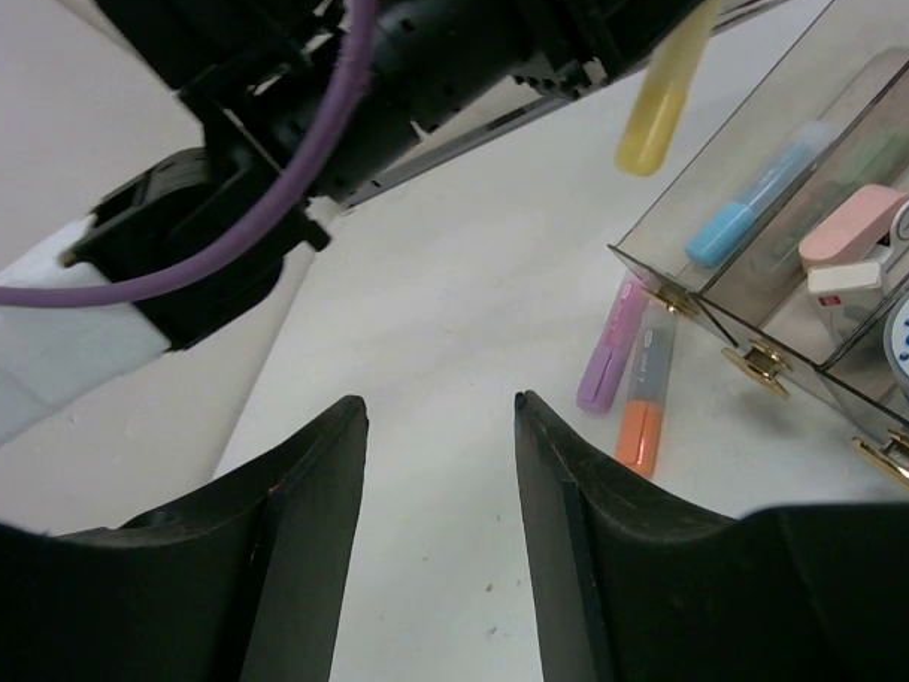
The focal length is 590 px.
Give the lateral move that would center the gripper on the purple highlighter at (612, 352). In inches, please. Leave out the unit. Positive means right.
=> 4.2
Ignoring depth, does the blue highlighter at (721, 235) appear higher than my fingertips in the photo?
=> yes
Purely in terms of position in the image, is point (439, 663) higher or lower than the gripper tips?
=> lower
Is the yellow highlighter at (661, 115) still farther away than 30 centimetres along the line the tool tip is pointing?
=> no
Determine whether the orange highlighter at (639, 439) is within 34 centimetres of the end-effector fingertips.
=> yes
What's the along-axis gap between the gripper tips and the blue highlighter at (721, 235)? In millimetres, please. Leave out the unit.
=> 202
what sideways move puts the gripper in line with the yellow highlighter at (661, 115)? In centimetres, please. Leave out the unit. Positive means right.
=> 9.2
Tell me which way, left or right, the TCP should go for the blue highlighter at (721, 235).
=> right
